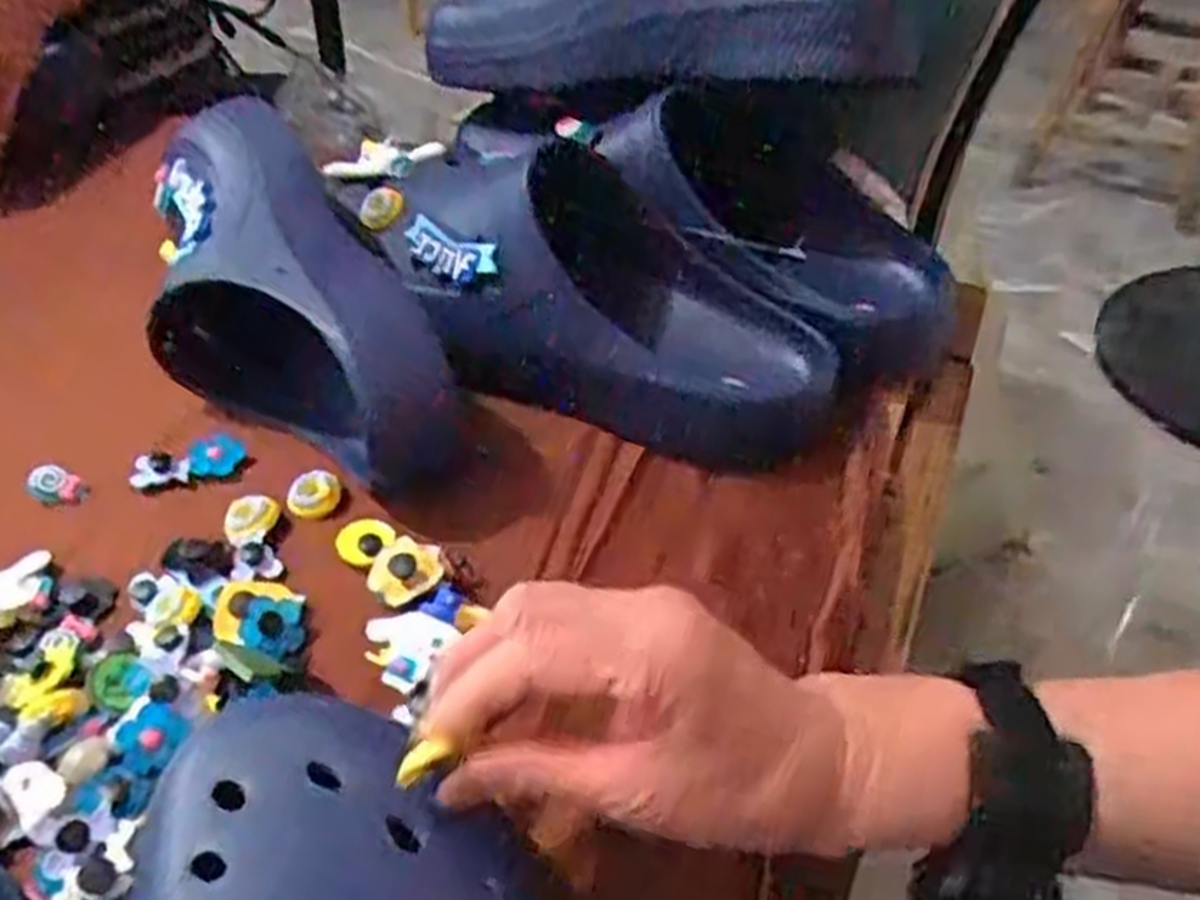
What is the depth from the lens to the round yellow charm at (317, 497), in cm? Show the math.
Opposite edges: (286, 494), (342, 494)
Physical size across the line of sight ≈ 2.5 cm
Size in pixels = 342 − 286 = 56 px
Focal length ≈ 1140 px
Distance = focal length × physical size / size in pixels = 1140 × 2.5 / 56 = 50.9 cm
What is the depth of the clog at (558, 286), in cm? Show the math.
Opposite edges: (409, 169), (778, 463)
Physical size across the line of sight ≈ 22.8 cm
Size in pixels = √((778 − 409)² + (463 − 169)²) = 472 px
Distance = focal length × physical size / size in pixels = 1140 × 22.8 / 472 = 55.1 cm
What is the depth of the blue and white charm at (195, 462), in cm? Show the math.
Opposite edges: (131, 472), (249, 455)
Physical size across the line of sight ≈ 5.5 cm
Size in pixels = √((249 − 131)² + (472 − 455)²) = 119 px
Distance = focal length × physical size / size in pixels = 1140 × 5.5 / 119 = 52.7 cm
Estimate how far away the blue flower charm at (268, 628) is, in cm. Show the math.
Opposite edges: (238, 630), (308, 630)
Physical size across the line of sight ≈ 2.7 cm
Size in pixels = 308 − 238 = 70 px
Distance = focal length × physical size / size in pixels = 1140 × 2.7 / 70 = 44.0 cm
